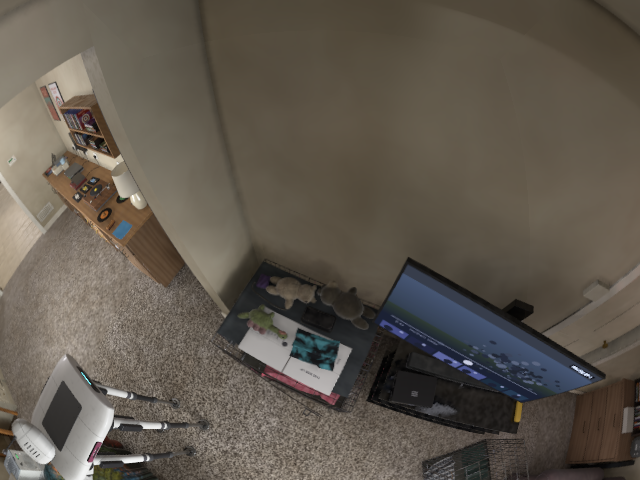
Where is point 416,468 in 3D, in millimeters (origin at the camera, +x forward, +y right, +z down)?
(1453, 757, 1792)

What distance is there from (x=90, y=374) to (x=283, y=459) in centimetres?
204.1

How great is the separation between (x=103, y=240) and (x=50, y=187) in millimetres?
1701

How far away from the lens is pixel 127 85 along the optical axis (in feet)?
2.054

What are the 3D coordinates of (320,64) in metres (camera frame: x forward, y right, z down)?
(0.762, 0.002, -0.588)

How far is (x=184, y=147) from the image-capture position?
1.015m

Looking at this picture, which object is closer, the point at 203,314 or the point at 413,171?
the point at 413,171

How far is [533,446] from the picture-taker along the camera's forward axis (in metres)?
1.375

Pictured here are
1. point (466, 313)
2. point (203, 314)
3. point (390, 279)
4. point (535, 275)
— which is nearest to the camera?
point (466, 313)

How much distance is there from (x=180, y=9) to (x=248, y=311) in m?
1.622

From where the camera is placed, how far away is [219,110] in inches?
43.18

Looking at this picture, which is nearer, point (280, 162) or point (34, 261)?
point (280, 162)

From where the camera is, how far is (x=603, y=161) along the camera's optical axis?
48.8 centimetres

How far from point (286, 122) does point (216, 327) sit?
6.150 feet

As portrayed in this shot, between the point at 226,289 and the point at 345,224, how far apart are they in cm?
103.4

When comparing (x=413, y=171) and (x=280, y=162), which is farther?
(x=280, y=162)

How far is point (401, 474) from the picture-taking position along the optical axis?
143.3cm

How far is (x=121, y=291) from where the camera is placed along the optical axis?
2.294 meters

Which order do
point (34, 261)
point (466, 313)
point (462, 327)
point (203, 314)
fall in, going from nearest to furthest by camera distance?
point (466, 313) < point (462, 327) < point (203, 314) < point (34, 261)

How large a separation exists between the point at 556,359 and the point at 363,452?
159.6 cm

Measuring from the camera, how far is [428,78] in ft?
2.139

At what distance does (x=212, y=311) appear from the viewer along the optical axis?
225.1 centimetres

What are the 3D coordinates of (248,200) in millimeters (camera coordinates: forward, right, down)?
(1557, -431, -238)
